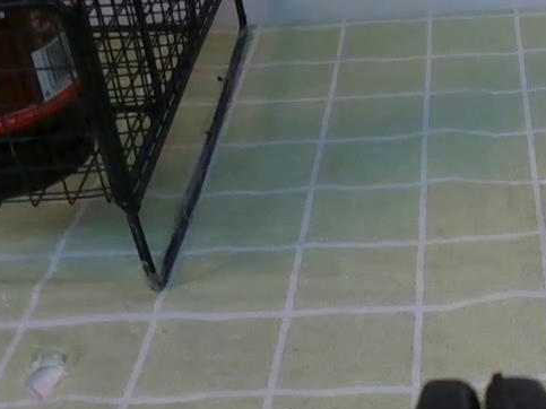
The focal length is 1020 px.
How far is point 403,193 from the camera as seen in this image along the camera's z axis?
437 millimetres

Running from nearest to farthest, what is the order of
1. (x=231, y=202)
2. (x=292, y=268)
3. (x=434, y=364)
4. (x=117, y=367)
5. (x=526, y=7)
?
1. (x=434, y=364)
2. (x=117, y=367)
3. (x=292, y=268)
4. (x=231, y=202)
5. (x=526, y=7)

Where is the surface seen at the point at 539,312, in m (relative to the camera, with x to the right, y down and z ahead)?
(0.096, 0.039, 0.363)

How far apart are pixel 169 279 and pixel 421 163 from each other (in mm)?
123

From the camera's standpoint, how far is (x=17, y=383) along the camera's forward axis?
14.93 inches

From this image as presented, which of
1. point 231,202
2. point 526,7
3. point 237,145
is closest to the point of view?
point 231,202

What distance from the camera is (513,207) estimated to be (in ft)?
1.369

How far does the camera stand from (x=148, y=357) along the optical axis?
37.9 centimetres

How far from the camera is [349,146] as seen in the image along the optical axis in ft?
1.559

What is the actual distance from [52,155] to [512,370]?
18.9 centimetres

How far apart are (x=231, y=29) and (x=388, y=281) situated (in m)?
0.252

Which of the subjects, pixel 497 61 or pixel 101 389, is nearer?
pixel 101 389

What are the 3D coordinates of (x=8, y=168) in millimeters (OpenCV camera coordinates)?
(-97, -13, 405)

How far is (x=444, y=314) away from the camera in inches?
14.62

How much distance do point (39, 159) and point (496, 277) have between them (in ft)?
0.582

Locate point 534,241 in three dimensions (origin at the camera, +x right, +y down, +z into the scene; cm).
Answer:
(10.3, 1.5, 39.7)

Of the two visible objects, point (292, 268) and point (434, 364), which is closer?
point (434, 364)

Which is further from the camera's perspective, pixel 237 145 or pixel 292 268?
pixel 237 145

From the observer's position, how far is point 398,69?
1.742 feet

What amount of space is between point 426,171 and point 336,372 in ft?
0.415

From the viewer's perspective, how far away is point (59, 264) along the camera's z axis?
432mm

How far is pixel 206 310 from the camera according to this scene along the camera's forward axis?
39.5 cm

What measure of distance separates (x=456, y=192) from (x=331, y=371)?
4.49 inches
